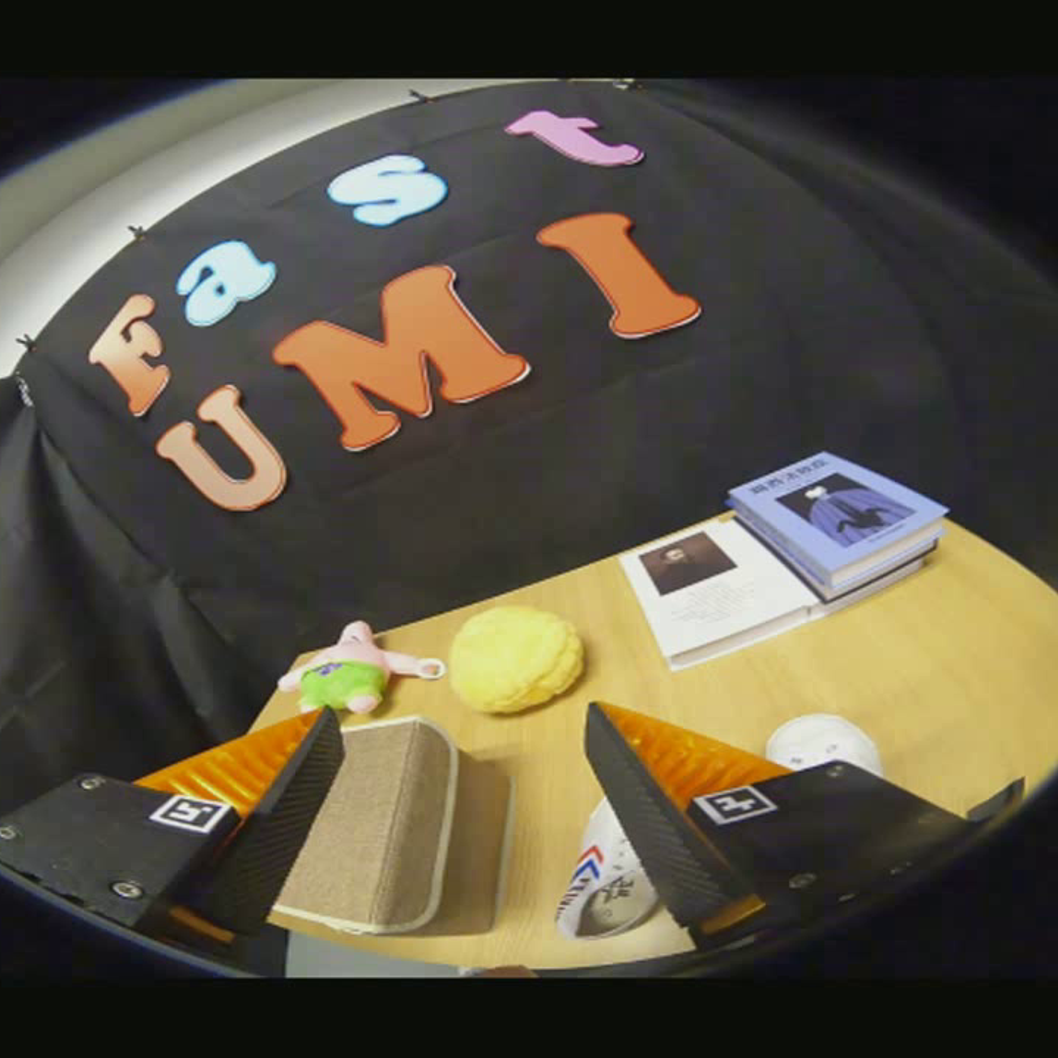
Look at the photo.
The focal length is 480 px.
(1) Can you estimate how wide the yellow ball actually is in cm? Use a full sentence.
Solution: The physical width of the yellow ball comes out to 14.6 centimetres.
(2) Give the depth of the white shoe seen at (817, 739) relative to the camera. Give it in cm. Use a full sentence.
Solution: From the lens, the white shoe seen at (817, 739) is about 26.7 centimetres away.
